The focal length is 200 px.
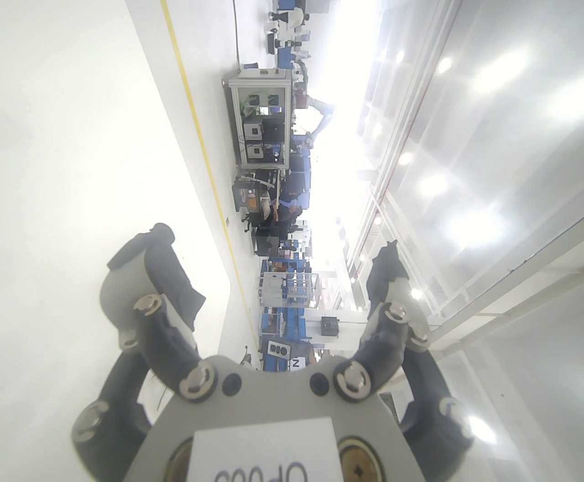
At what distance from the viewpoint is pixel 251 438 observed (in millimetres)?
56

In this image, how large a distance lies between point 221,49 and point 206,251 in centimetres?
292.9

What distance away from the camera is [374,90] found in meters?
6.14

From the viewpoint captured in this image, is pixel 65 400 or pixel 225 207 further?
pixel 225 207

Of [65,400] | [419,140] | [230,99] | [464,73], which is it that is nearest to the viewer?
[65,400]

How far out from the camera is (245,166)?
3294 mm

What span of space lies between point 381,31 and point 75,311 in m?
8.29

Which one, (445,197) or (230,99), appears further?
(445,197)

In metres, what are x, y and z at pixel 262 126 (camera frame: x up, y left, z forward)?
(1.627, 0.271, 2.938)

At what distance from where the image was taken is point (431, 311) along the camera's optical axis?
4.58m

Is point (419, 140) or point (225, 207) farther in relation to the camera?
point (419, 140)

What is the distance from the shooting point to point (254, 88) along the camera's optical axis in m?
2.56

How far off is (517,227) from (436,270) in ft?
6.57

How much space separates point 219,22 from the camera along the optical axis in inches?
91.51

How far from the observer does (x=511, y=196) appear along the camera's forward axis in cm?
286.0

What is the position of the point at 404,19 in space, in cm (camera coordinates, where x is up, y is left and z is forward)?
(539.4, -303.2, 499.4)

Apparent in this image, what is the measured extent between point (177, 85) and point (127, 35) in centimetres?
165.5

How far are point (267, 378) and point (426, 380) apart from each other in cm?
6.0

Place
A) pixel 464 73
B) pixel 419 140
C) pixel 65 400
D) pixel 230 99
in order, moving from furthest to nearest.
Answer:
pixel 419 140 → pixel 464 73 → pixel 230 99 → pixel 65 400

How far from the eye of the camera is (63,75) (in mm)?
235

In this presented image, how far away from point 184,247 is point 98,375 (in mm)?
290

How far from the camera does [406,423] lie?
2.91 inches

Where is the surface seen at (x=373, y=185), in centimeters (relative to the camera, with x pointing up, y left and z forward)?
(170.7, -293.4, 645.0)
